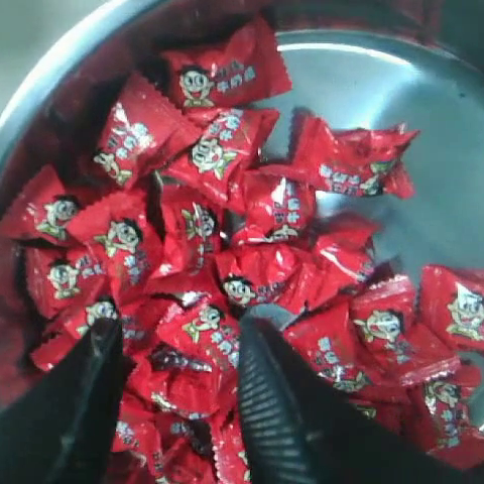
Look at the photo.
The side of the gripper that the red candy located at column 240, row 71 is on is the right.
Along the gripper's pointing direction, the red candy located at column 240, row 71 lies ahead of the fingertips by 6.3cm.
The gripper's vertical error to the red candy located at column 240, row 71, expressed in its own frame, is 6.1cm up.
